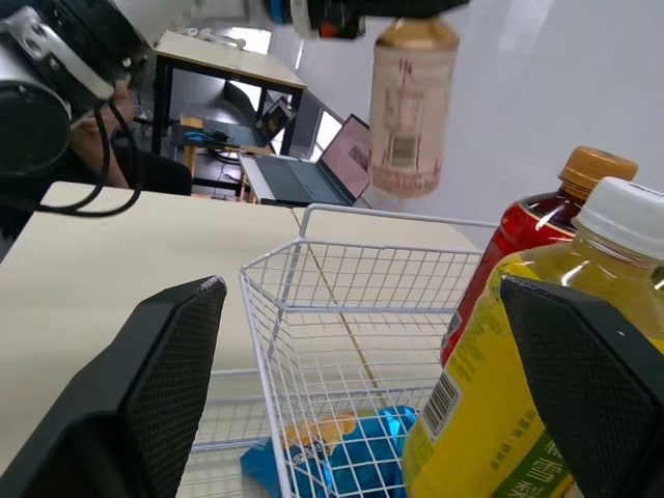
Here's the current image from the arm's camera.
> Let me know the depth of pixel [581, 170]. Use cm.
20.0 centimetres.
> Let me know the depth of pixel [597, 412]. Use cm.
6.9 centimetres.
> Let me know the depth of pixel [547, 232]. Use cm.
20.1 centimetres.
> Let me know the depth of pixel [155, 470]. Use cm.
6.4 centimetres.
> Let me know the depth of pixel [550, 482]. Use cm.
13.6 centimetres.
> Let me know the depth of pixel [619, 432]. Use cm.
6.4 centimetres.
